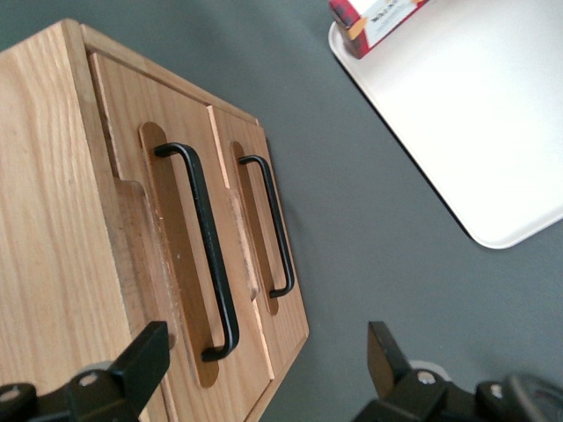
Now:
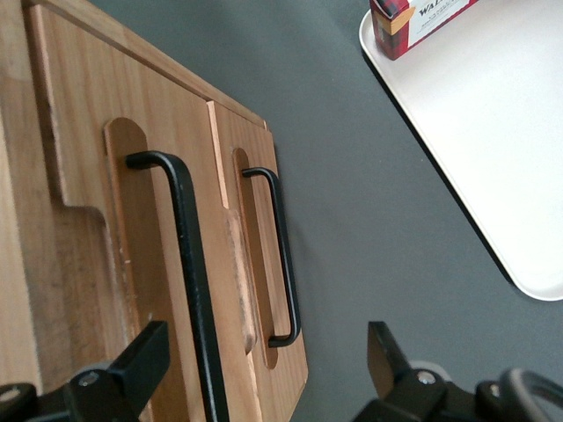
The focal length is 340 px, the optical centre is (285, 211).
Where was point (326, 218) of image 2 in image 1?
[314, 196]
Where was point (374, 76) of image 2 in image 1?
[345, 74]
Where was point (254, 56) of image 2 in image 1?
[244, 64]
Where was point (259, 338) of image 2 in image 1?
[262, 290]
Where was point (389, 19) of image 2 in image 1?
[346, 29]
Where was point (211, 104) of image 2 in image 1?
[210, 108]
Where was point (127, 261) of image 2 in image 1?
[161, 218]
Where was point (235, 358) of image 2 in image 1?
[243, 301]
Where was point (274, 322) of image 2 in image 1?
[273, 279]
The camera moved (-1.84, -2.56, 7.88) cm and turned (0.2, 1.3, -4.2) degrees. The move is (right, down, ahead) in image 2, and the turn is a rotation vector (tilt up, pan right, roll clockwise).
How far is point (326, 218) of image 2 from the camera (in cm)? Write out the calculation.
Same point in image 1: (314, 196)
Lens distortion: small
Corrected for the turn = (314, 196) rotated by (-0.2, -1.3, 4.2) degrees = (307, 199)
Disparity in x = 307 - 326 = -19 px
Pixels from centre = 307 - 285 = 22 px
Depth = (focal length * move right - pixels from centre * move ahead) / disparity = (340 * (-1.84) - 22 * 7.88) / (-19) = (-625.6 - 173.36) / (-19) = -798.96 / (-19) = 42.1 cm
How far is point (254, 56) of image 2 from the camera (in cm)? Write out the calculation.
Same point in image 1: (244, 64)
Lens distortion: small
Corrected for the turn = (244, 64) rotated by (-0.2, -1.3, 4.2) degrees = (247, 62)
Disparity in x = 247 - 254 = -7 px, too small to triangulate
Depth by eye ≈ 44.8 cm
